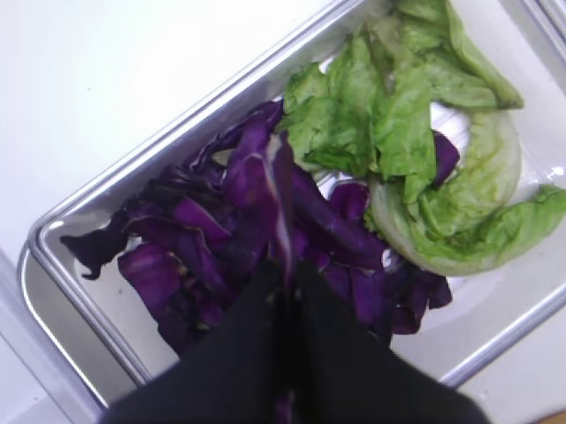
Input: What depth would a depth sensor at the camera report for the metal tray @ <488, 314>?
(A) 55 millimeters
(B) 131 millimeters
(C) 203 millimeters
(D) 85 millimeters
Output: C
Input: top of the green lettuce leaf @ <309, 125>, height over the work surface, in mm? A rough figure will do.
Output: 18 millimeters
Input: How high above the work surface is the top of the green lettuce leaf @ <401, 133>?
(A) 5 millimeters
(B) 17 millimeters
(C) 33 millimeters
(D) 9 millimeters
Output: C
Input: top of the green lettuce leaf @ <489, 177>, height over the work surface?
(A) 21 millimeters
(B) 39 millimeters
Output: A
